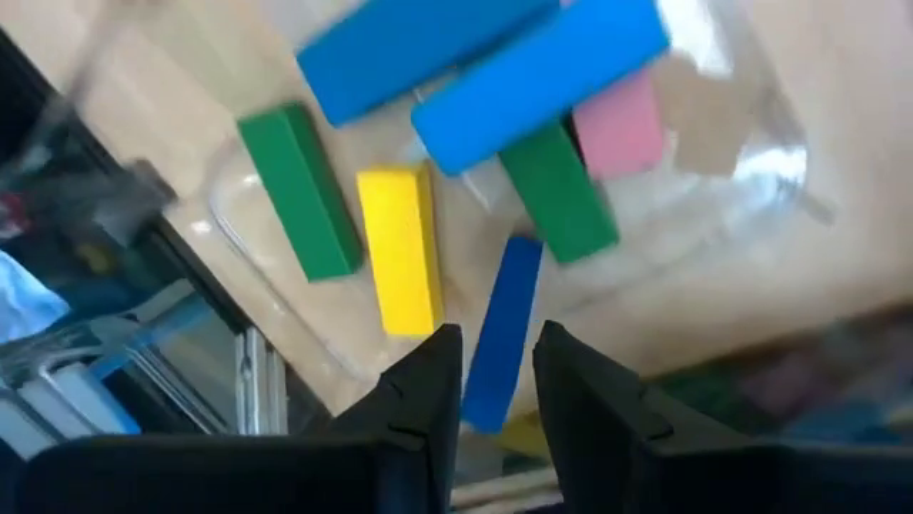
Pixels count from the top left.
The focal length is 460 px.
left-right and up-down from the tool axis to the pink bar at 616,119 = Right: 0.040 m / up: 0.046 m.
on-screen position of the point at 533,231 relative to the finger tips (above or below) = Above.
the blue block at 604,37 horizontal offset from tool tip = Right: 0.029 m.
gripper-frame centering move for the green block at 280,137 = Left: 0.083 m / up: 0.037 m.
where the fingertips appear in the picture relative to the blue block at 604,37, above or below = Below.
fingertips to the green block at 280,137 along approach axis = 0.095 m.
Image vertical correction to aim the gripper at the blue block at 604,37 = Up.
